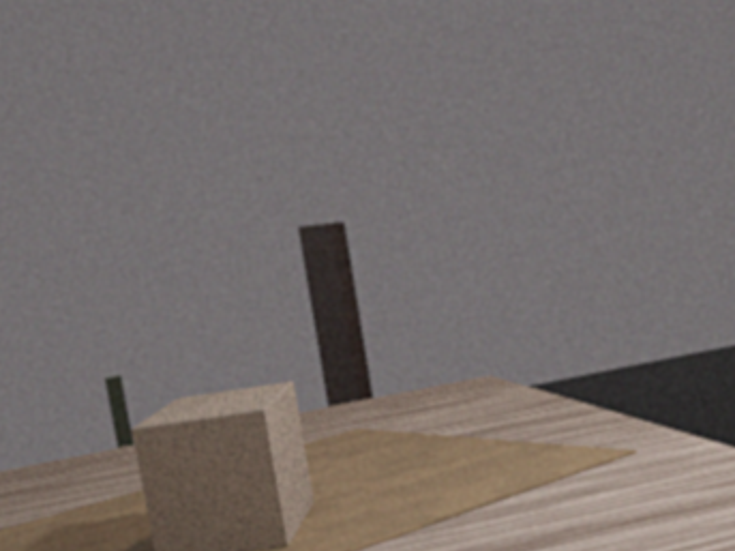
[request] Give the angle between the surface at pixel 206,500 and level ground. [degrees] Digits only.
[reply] 90
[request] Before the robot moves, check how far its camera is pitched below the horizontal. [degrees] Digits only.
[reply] 3
